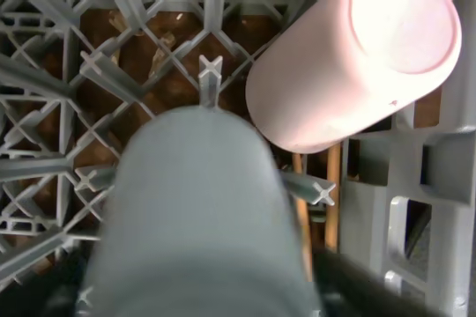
### What would it take, sideways and vertically, for the arm to point at the small pink cup near (358, 70)? (in m) Number only. Use signs: + is right and down.
0.062, -0.055

### The gripper must shift which way to line up with the dishwasher rack near (6, 132), left or right?
left

### What is the remaining forward travel for the fingers to reach the small pink cup near (358, 70)? (in m) Number only.
0.042

### How much distance separates the camera from the dishwasher rack near (6, 132)? (in m) Number only.
0.217

